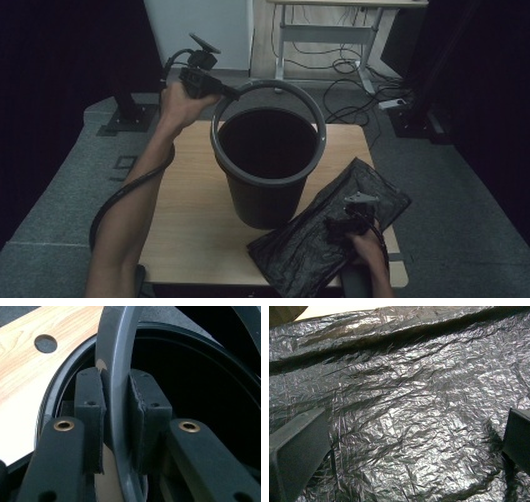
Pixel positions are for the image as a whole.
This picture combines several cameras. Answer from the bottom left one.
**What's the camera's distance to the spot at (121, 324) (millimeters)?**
101 mm

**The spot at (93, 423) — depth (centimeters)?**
8.2 cm

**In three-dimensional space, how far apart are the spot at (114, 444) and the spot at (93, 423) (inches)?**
0.6 in

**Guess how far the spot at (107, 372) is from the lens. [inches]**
3.9 in

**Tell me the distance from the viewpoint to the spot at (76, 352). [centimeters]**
20.0 cm

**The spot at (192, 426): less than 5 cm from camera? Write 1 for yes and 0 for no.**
0

